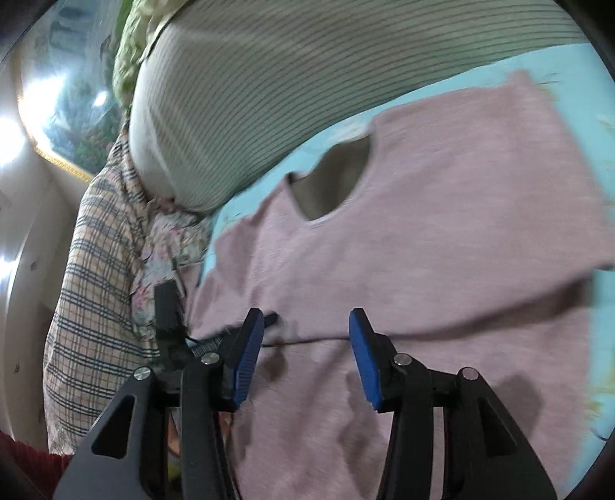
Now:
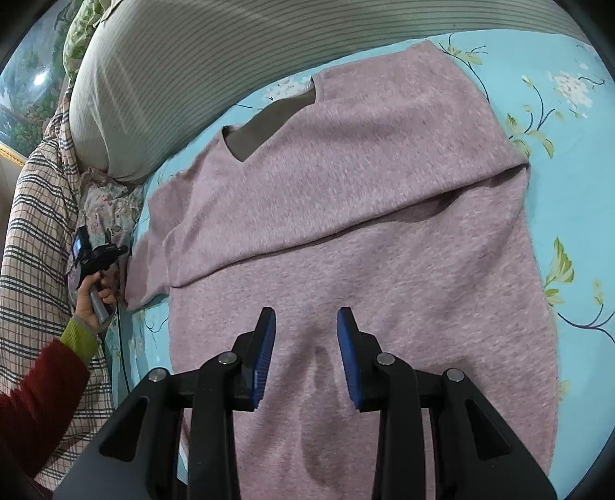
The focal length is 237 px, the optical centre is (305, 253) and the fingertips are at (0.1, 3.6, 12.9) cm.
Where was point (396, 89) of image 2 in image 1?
[465, 136]
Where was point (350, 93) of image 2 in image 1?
[411, 142]
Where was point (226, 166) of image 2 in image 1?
[290, 217]
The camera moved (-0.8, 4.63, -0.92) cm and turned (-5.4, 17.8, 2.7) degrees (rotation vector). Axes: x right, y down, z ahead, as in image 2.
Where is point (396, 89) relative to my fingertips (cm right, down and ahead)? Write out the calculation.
In image 1: (465, 136)
Lens distortion: too large to triangulate
Depth: about 19.3 cm
Right of the camera: about 9.7 cm
Down from the camera: about -17.5 cm
Offset = (right, down, depth) - fingertips = (9.7, -17.5, 19.3) - (0.1, 3.6, 12.9) = (9.6, -21.1, 6.4) cm
Would closing now pinch that exact spot? no
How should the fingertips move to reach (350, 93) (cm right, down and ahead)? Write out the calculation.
In image 1: (411, 142)
Lens distortion: too large to triangulate
Depth: about 22.4 cm
Right of the camera: about 5.2 cm
Down from the camera: about -18.5 cm
Offset = (right, down, depth) - fingertips = (5.2, -18.5, 22.4) - (0.1, 3.6, 12.9) = (5.1, -22.1, 9.5) cm
Would closing now pinch that exact spot? no
